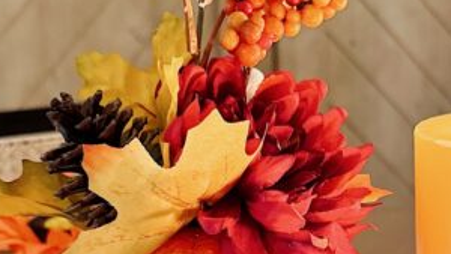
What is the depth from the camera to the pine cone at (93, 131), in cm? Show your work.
Edge pixels: (99, 90), (99, 227)
Physical span parallel to the image plane: about 6.1 cm
Span in pixels = 227 - 90 = 137 px
Focal length: about 1170 px
Distance = focal length * physical span / span in pixels = 1170 * 6.1 / 137 = 52.1 cm
